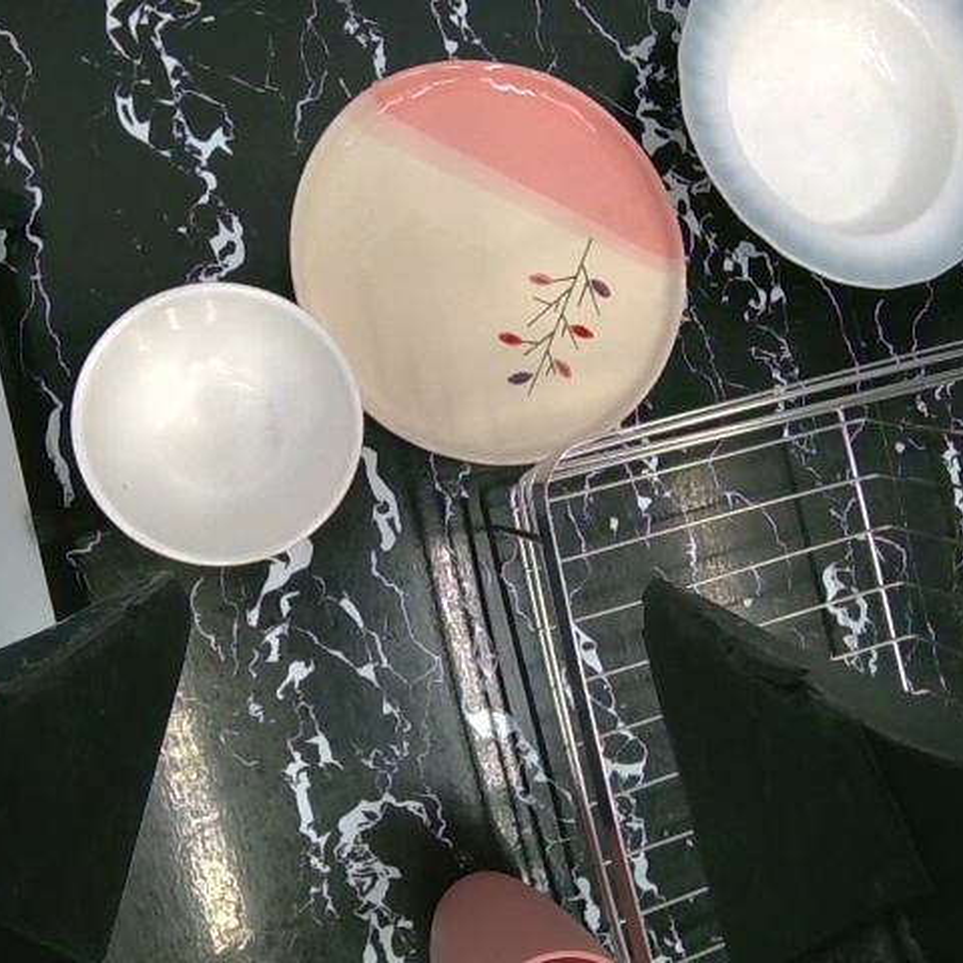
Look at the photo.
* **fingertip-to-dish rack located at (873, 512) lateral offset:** Right by 10 inches
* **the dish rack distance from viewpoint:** 18 inches
